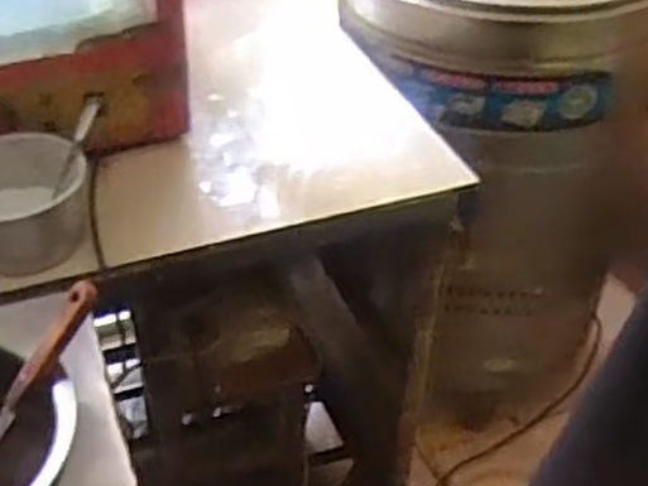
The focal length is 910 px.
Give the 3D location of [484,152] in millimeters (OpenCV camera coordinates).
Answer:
(216, -124, 1301)

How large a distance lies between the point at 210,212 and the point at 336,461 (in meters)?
0.578

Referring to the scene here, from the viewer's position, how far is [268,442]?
158.3cm

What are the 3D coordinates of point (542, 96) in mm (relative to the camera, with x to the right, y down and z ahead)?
(280, -190, 1251)

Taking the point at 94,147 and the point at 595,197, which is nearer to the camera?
the point at 94,147

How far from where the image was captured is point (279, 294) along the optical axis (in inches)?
54.58

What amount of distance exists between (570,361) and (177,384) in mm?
704

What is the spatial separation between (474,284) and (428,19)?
44.3cm

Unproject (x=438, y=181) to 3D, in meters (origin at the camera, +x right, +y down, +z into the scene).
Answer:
(0.127, -0.069, 1.065)

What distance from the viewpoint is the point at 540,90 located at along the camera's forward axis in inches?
48.92

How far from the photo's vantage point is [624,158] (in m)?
1.380

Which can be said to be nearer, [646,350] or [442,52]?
[646,350]

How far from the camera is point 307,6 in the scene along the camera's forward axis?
60.17 inches

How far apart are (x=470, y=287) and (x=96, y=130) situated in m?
0.672

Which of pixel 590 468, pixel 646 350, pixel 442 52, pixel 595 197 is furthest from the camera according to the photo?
pixel 595 197

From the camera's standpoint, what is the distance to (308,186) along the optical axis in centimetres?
106.9

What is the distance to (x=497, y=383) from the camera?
1597 millimetres

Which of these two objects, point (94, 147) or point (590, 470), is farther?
point (94, 147)

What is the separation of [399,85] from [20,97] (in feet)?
1.811

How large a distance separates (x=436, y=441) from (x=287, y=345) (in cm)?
52.2

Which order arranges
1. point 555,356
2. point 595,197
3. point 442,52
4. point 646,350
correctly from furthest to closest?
point 555,356, point 595,197, point 442,52, point 646,350

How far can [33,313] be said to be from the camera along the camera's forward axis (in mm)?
861

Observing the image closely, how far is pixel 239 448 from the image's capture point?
1.566 m
